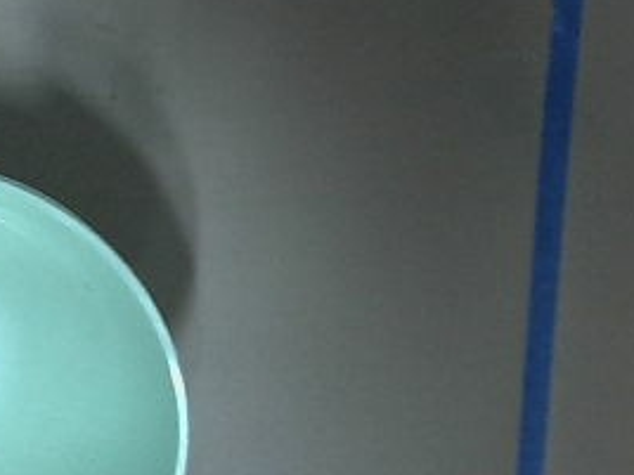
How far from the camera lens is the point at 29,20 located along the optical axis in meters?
0.34

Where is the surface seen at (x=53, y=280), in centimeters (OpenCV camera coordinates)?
(-8.4, 1.4, 34.5)

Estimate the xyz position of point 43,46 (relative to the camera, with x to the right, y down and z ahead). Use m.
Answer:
(-0.086, -0.060, 0.338)

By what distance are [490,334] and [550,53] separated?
0.10 m

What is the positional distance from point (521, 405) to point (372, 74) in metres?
0.13

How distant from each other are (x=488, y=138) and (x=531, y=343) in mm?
75

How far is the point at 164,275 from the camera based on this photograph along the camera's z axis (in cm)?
36.4

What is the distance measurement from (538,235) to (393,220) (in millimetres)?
50

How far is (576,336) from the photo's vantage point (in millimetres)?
392

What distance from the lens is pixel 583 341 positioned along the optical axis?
393 millimetres

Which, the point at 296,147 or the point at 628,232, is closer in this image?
the point at 296,147

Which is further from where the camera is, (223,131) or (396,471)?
(396,471)

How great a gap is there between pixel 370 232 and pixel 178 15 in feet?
0.32

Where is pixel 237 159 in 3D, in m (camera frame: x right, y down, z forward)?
(-0.026, -0.026, 0.357)

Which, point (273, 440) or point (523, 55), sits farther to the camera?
point (273, 440)

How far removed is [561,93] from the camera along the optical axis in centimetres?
36.8

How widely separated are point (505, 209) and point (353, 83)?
68 millimetres

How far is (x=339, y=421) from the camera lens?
0.39 meters

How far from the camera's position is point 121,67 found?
343mm

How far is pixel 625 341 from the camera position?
396 millimetres

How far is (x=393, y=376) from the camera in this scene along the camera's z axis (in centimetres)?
38.6
